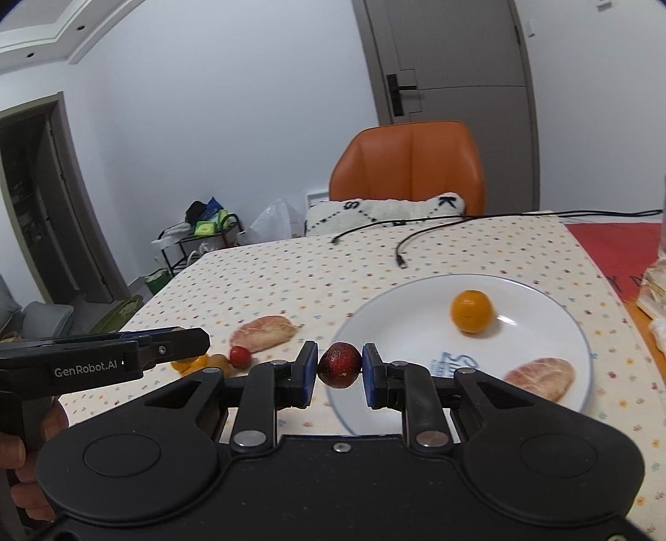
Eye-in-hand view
Quick one: how much further out is the surface at (75, 240) than the surface at (418, 358)? -> The surface at (75, 240) is farther from the camera than the surface at (418, 358) by 185 cm.
The surface at (289, 88) vs the surface at (505, 363): is the first one nearer the camera? Write 1 for yes and 0 for no. -> 0
Nearer to camera: the surface at (465, 204), or the surface at (143, 267)? -> From the camera's viewpoint, the closer of the surface at (465, 204) and the surface at (143, 267) is the surface at (465, 204).
Is the surface at (217, 73) more than 80 cm from where the picture was taken? Write 1 for yes and 0 for no. -> 1
